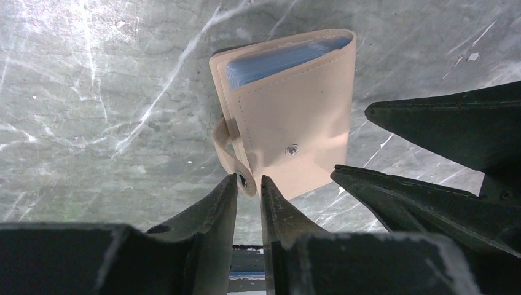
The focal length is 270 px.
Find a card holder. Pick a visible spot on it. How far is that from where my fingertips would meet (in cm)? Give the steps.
Where the fingertips would meet: pixel (248, 180), depth: about 14.9 cm
Card holder: pixel (282, 78), depth: about 12.5 cm
Ahead = object depth - fingertip depth = 12.5 - 14.9 = -2.4 cm
Right of the fingertips: about 1.7 cm
Down from the fingertips: about -5.1 cm
Total distance = sqrt(ahead^2 + right^2 + down^2) = sqrt((-2.4)^2 + 1.7^2 + (-5.1)^2) = 5.9 cm
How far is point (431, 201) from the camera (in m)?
0.108
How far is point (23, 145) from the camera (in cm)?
15.9
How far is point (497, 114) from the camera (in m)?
0.119
